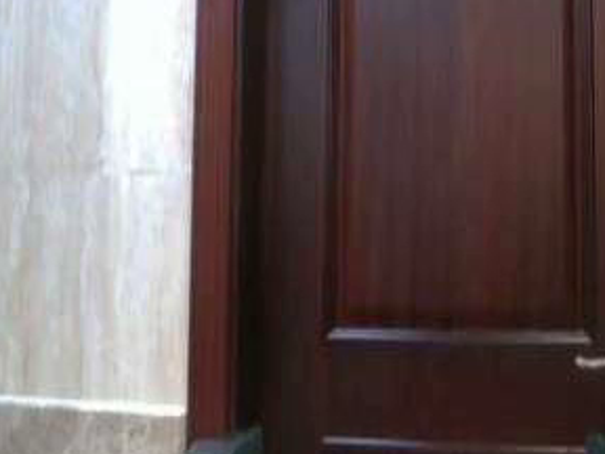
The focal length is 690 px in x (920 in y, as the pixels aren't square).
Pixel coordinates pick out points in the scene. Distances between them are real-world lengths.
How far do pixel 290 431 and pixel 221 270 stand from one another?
0.245 metres

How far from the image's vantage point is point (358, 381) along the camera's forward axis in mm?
1162

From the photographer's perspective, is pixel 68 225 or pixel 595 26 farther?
pixel 68 225

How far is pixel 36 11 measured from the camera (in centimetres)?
127.0

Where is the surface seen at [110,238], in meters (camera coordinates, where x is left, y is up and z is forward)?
(0.315, -0.014, 1.197)

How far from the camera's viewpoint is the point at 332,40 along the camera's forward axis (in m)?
1.223

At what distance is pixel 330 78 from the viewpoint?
3.994 feet

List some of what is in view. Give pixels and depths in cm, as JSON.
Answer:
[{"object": "dark wooden door", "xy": [467, 87], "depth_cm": 115.4}]

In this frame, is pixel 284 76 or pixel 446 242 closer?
pixel 446 242

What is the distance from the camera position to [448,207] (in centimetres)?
114.6

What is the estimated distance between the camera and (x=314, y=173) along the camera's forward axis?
121.0 cm

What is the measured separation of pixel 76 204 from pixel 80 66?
0.181 metres

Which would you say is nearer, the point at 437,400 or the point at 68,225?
the point at 437,400

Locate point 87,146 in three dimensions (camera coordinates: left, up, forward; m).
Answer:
(0.360, 0.103, 1.224)

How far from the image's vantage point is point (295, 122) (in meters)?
1.227

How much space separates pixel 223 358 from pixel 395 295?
0.293m

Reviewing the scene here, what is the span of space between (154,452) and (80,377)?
166 millimetres

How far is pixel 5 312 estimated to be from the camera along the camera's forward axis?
1234mm
